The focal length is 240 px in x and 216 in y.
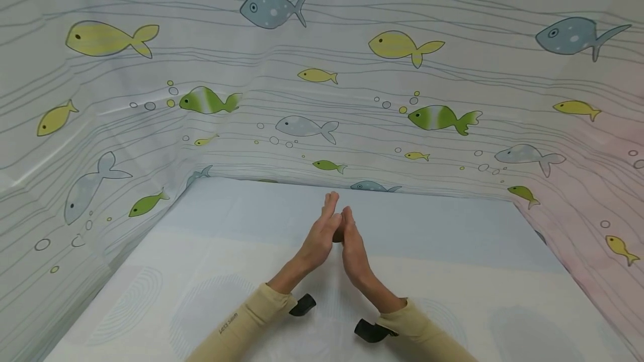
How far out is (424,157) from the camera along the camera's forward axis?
2.177 feet

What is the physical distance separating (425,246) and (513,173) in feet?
3.486

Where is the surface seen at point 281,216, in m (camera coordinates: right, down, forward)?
(-0.119, 0.105, 0.628)

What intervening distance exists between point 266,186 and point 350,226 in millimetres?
424

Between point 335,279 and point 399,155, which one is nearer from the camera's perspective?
point 335,279

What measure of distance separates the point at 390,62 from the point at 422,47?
0.226 feet

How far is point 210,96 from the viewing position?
56.5 cm

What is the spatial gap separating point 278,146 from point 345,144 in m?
0.193

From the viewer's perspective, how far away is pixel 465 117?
0.581 metres

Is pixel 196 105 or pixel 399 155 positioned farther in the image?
pixel 399 155

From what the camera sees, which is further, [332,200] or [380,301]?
[332,200]

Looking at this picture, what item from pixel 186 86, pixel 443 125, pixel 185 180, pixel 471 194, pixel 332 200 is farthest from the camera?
pixel 471 194

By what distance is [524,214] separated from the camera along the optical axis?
70.6 centimetres

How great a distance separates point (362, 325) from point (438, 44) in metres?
0.605

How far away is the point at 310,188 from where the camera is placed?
0.770 metres

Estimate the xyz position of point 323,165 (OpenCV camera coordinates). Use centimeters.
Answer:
(-1.0, -5.3, 71.3)

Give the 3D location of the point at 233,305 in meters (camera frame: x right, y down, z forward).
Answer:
(-0.176, 0.261, 0.445)

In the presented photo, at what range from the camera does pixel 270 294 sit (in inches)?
14.00

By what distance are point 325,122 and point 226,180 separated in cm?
38.7

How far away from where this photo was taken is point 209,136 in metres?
0.632

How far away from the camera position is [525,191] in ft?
2.296

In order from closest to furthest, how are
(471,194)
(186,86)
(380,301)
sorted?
(380,301) < (186,86) < (471,194)

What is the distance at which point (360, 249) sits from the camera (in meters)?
0.399
